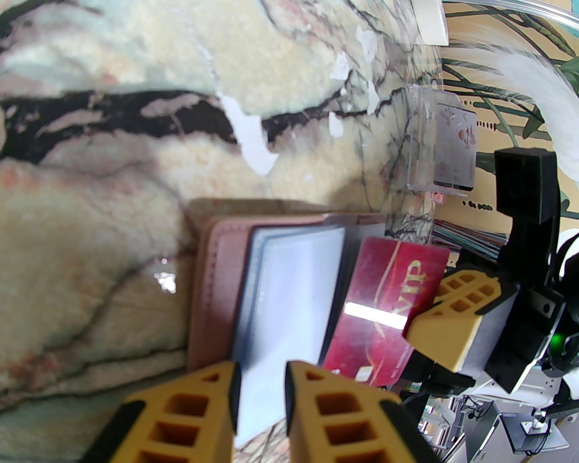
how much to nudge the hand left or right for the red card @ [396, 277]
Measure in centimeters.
6.8 cm to the right or so.

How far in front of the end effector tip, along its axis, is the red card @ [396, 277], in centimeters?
3.7 cm.

